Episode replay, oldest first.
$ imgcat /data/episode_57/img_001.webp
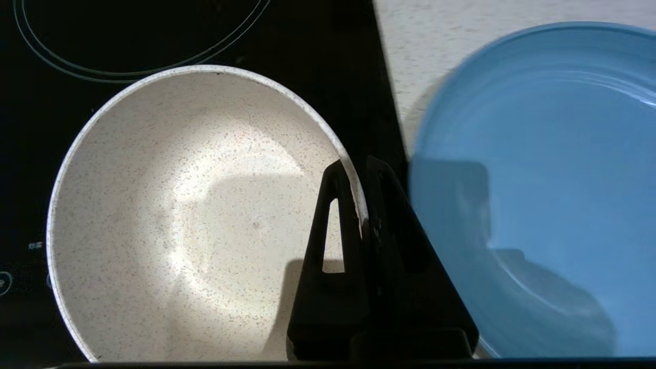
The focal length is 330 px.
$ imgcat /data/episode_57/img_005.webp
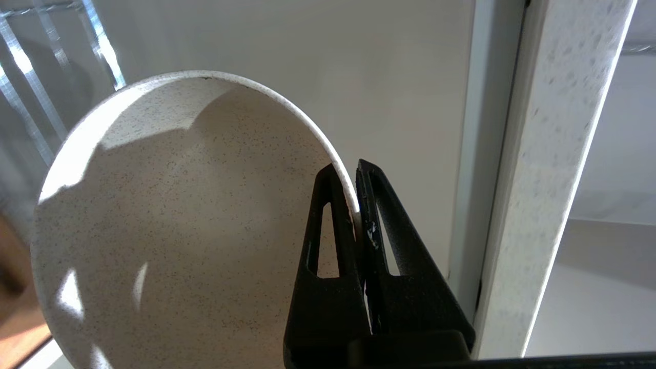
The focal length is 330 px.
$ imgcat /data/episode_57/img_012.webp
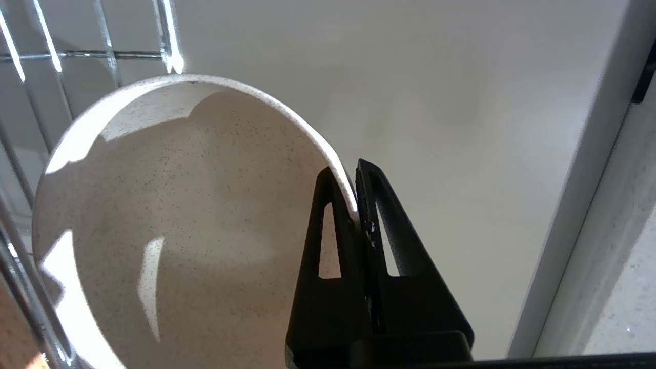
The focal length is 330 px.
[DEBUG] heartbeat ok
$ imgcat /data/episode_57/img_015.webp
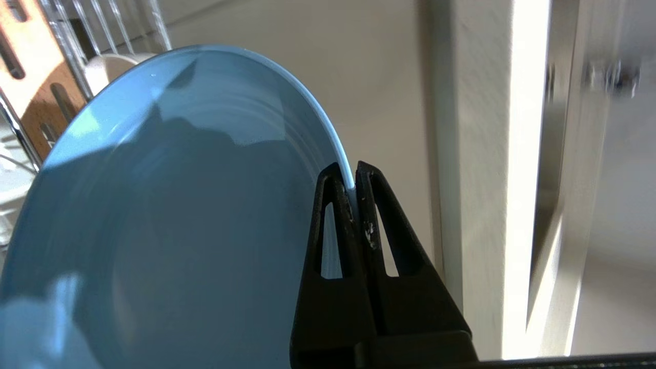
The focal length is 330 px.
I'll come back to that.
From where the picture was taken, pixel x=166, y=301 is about 206 millimetres away.
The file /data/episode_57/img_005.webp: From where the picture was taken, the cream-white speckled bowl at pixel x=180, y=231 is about 187 millimetres away.
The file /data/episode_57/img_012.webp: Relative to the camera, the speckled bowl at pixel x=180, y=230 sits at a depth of 188 millimetres.
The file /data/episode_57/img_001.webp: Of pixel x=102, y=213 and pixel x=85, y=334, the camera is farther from pixel x=102, y=213.
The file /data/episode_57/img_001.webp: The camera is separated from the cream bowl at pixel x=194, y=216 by 180 millimetres.
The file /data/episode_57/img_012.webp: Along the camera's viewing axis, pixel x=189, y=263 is 192 millimetres out.
